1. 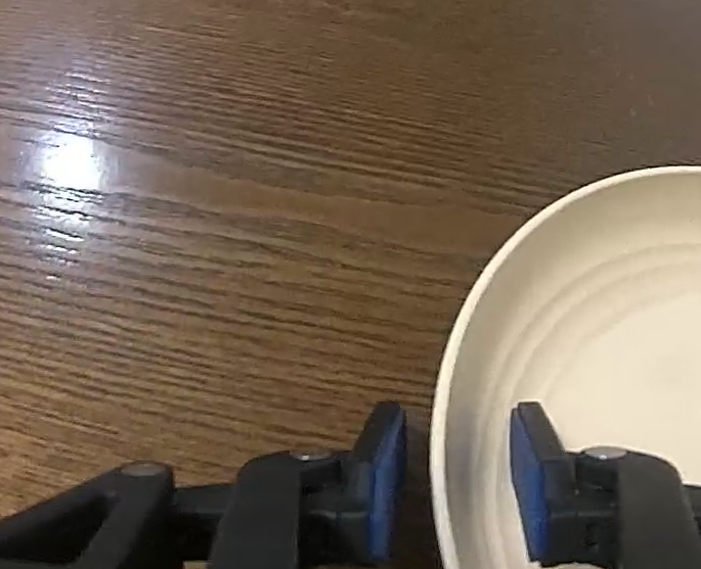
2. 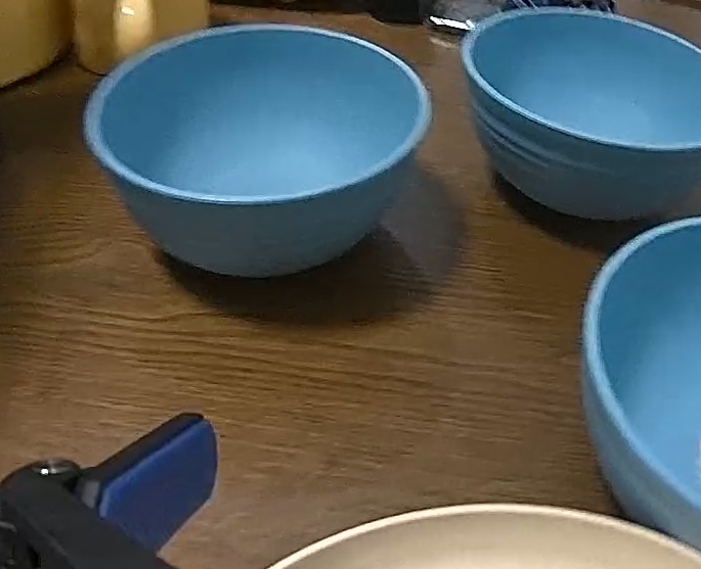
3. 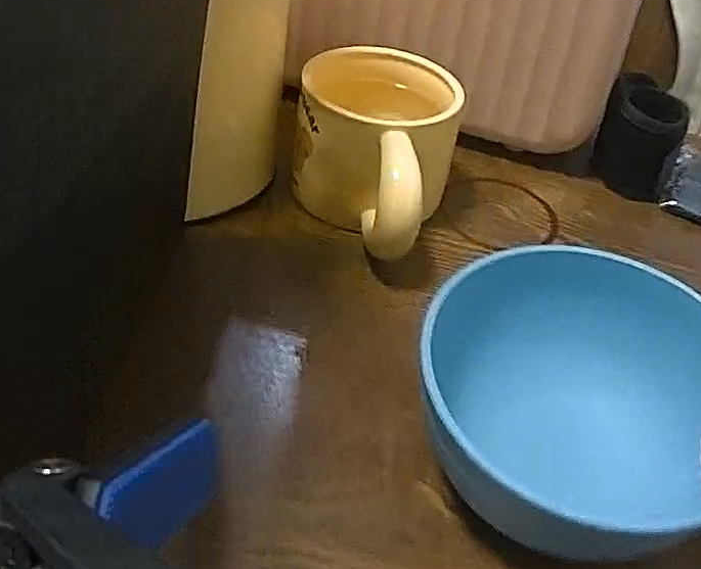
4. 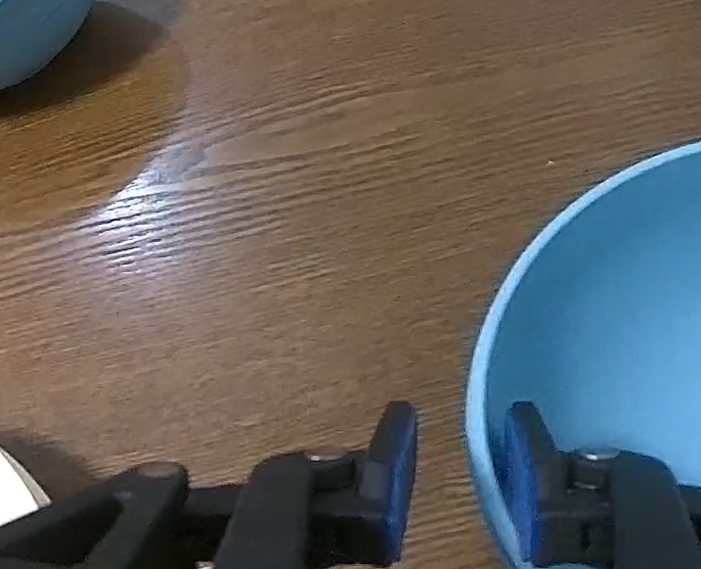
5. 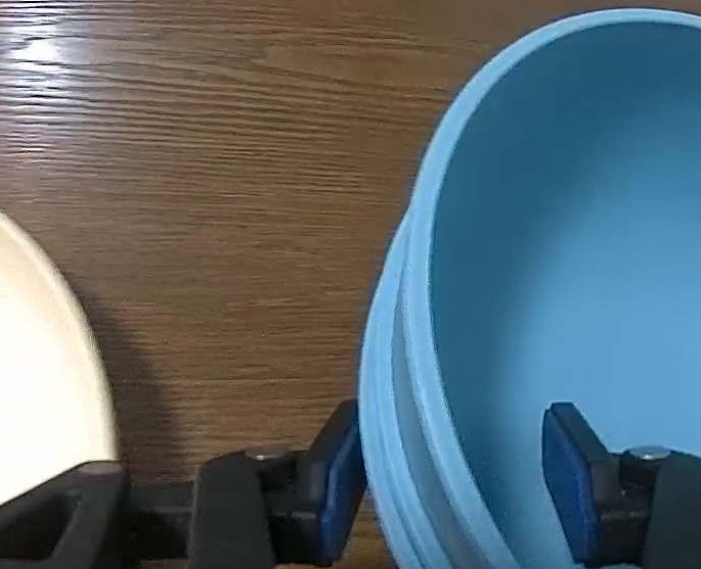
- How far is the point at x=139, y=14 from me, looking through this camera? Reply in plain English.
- Estimated at 34.7 centimeters.
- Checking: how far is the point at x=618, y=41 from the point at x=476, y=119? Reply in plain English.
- They're about 4.6 centimeters apart.
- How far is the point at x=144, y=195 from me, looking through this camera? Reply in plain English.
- The camera is 29.9 centimeters from the point at x=144, y=195.
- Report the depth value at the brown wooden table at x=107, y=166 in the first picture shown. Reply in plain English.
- About 22.0 centimeters.
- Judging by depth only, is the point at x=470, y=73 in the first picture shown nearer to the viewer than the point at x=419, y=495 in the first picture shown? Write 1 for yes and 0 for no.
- 0
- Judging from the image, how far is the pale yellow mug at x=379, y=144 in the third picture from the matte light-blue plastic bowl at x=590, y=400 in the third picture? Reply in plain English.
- Close to 17.3 centimeters.
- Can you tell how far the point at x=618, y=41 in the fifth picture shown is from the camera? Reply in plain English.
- Its depth is about 15.4 centimeters.
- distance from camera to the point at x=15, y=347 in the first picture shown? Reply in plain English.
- Looks like 18.1 centimeters.
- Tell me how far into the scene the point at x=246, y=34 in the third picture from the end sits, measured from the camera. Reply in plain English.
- Its depth is about 37.8 centimeters.
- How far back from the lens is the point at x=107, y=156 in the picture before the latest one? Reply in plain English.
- About 34.7 centimeters from the camera.
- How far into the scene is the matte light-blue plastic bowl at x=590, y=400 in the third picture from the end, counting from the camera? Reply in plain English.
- Looks like 35.2 centimeters.
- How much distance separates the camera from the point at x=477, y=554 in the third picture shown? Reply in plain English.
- Looks like 30.4 centimeters.
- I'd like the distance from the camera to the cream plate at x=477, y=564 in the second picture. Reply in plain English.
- Looks like 22.2 centimeters.
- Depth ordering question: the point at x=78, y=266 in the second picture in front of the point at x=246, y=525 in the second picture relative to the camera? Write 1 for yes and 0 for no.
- 0
